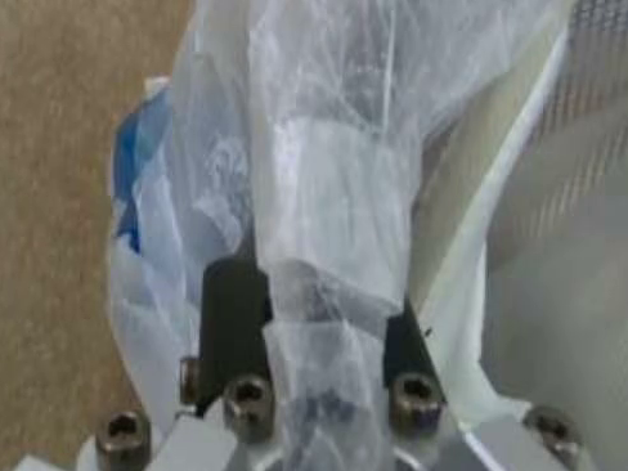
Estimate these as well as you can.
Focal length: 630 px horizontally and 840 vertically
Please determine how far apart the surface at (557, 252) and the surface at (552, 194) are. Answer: about 2 cm
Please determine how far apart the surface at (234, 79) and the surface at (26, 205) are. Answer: about 27 cm
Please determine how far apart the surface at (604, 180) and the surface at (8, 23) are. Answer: about 36 cm
